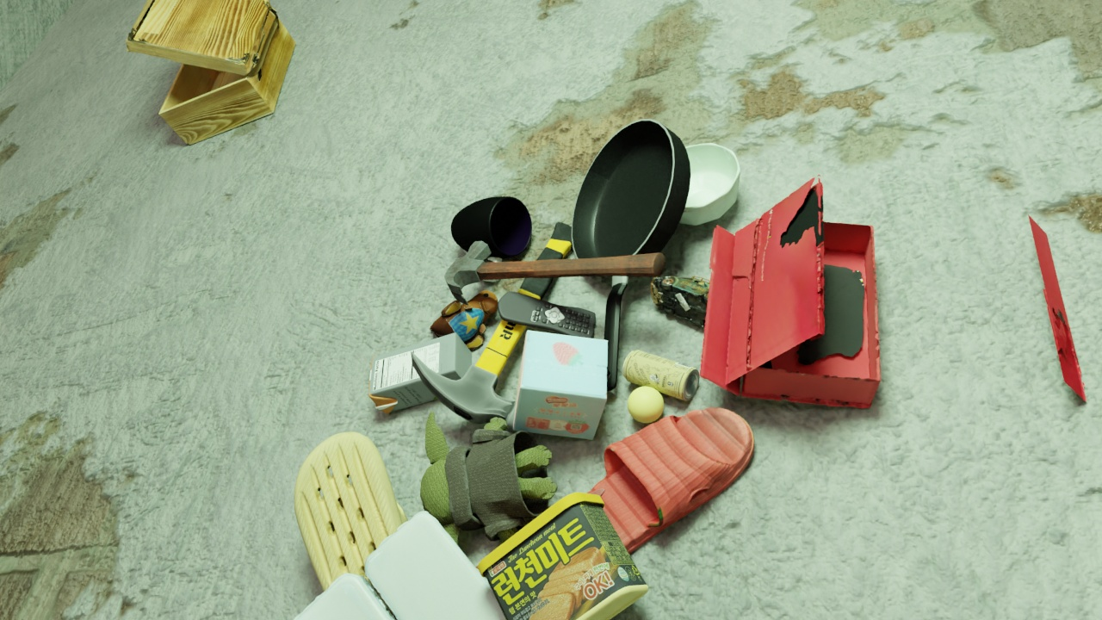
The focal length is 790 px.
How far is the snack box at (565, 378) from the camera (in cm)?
87.5
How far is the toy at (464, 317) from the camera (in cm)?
106.7
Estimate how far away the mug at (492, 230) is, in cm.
111.8
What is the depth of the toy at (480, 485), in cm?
85.9
